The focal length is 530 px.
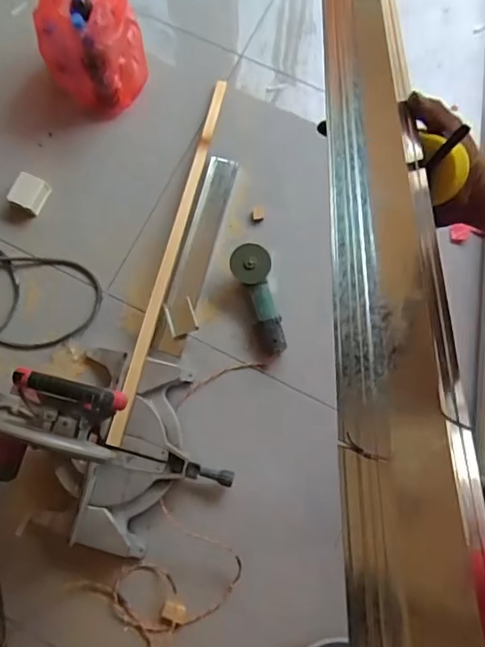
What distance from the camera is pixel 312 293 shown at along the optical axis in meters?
1.46

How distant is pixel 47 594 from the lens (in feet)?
3.94

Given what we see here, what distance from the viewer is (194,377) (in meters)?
1.30

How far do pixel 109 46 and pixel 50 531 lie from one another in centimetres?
117.7

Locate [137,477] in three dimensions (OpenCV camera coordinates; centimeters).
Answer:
(-23.9, 35.0, 118.0)

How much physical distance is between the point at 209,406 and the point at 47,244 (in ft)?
1.96

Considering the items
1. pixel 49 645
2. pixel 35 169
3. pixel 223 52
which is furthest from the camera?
pixel 223 52

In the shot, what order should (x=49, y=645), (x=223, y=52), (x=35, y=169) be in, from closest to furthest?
(x=49, y=645), (x=35, y=169), (x=223, y=52)

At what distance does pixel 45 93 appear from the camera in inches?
54.67

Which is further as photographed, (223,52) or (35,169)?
(223,52)

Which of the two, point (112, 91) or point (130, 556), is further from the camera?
point (112, 91)

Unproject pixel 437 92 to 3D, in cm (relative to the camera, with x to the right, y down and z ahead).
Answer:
(59.5, -70.9, 165.4)

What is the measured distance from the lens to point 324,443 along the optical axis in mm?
1305

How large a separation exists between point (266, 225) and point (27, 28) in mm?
840

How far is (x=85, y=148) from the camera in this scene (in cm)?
141.9

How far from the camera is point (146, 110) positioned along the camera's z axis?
1.46 metres

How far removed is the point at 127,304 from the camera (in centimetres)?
135.2

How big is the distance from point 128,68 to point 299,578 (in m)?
1.33

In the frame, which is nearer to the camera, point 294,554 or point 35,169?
point 294,554

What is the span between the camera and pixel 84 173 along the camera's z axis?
1.41 m

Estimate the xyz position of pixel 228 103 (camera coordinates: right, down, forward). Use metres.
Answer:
(-0.045, -0.674, 1.619)

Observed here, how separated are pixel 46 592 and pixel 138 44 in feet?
4.57

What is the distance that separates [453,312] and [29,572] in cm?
119.7
